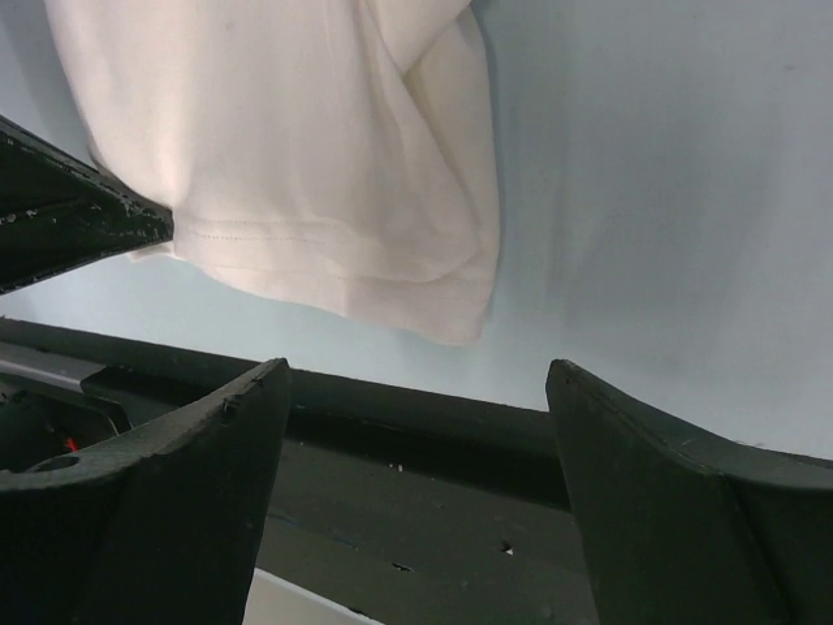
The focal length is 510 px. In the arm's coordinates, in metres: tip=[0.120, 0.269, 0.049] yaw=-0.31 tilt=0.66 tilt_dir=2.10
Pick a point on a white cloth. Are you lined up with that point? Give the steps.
White cloth: at (310, 136)
Going straight down, the gripper lands at: (450, 343)
Offset right in the picture ≈ -0.045 m
Offset up in the picture ≈ 0.063 m
Picture right, in the arm's axes = (cos(yaw), sin(yaw)) = (cos(-0.31), sin(-0.31)) = (0.952, -0.305)
Picture up, in the arm's axes = (-sin(yaw), cos(yaw)) = (0.305, 0.952)
Move = offset right · picture right + offset up · picture up = -0.045 · (0.952, -0.305) + 0.063 · (0.305, 0.952) = (-0.024, 0.074) m
New position = tip + move = (0.120, 0.269) + (-0.024, 0.074) = (0.096, 0.343) m
Length of the move = √((-0.024)² + 0.074²) = 0.078 m
Lined up (within 0.02 m)? 0.078 ≥ 0.02, so no
